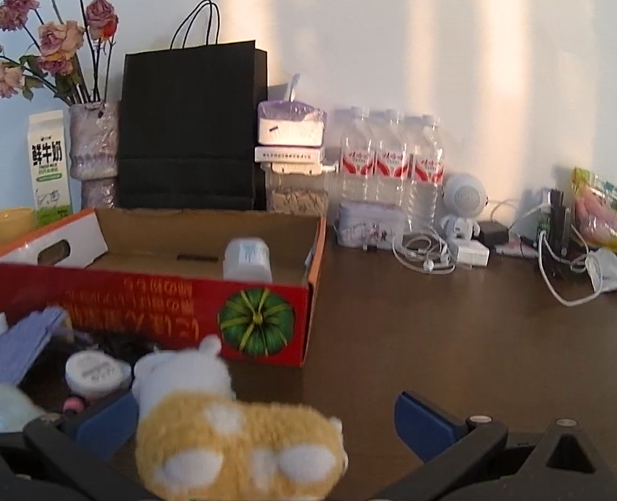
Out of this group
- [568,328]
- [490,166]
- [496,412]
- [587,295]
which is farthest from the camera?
[490,166]

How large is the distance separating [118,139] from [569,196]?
2.932ft

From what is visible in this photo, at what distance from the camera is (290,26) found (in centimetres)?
66.7

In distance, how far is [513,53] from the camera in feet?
2.087

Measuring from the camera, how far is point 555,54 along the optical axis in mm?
622

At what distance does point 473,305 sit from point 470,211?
278 millimetres

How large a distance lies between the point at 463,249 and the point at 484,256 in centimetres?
3.9

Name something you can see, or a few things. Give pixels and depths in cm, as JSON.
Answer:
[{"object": "black paper bag", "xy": [190, 128], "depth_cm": 63.0}, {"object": "milk carton", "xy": [51, 169], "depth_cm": 61.7}]

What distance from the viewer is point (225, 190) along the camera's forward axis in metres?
0.651

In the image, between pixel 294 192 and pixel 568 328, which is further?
pixel 294 192

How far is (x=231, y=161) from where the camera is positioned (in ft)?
2.084

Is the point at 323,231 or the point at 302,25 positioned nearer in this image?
the point at 323,231

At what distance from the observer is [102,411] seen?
9.7cm

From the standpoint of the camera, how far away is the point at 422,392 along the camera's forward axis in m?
0.287

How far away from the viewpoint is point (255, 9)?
0.661m

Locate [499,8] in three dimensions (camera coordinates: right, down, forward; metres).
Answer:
(0.385, -0.485, 0.612)

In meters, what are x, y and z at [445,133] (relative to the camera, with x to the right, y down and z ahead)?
(0.260, -0.224, 0.702)
